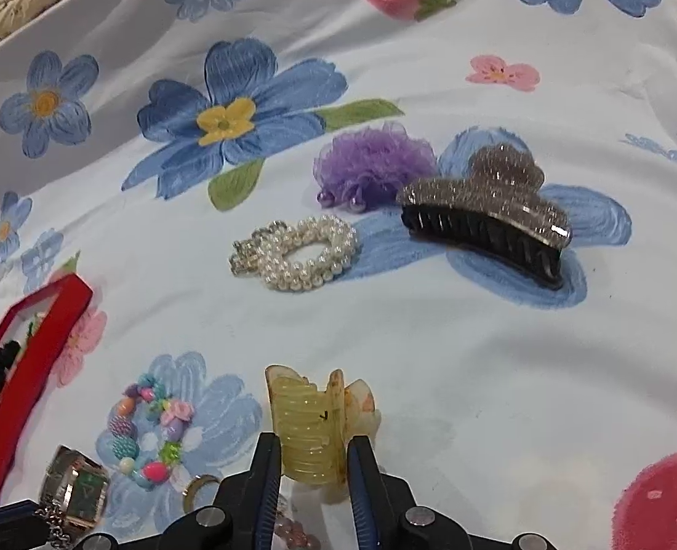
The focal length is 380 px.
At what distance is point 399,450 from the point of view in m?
0.125

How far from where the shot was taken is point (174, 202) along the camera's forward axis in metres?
0.327

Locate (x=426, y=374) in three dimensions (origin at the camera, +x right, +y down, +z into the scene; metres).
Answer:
(0.035, 0.038, 0.143)

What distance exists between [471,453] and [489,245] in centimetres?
10.0

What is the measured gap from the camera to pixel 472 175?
184 mm

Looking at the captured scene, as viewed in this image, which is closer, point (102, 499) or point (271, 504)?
point (271, 504)

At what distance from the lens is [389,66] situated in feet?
1.253

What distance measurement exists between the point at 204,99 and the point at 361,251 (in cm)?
37.1

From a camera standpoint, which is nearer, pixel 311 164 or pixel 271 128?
pixel 311 164

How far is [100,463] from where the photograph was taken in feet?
0.531

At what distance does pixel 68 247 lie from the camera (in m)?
0.385

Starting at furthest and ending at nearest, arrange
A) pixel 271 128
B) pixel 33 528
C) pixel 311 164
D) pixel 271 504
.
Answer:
pixel 271 128 > pixel 311 164 > pixel 33 528 > pixel 271 504

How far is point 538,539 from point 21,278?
620 mm

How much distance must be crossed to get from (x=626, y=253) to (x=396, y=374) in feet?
0.454

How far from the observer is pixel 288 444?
0.111 meters

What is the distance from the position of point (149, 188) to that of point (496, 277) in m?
0.367

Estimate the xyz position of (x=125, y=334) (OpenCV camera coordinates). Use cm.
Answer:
(-14.6, 3.6, 22.9)

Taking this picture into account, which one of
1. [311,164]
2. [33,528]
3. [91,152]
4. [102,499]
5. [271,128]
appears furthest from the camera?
[91,152]

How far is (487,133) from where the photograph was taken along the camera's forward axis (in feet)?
0.825

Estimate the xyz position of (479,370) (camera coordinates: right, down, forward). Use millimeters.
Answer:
(55, 35, 136)

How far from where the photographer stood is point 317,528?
111 mm

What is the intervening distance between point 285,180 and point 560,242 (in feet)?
0.691

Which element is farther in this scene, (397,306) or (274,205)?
(274,205)
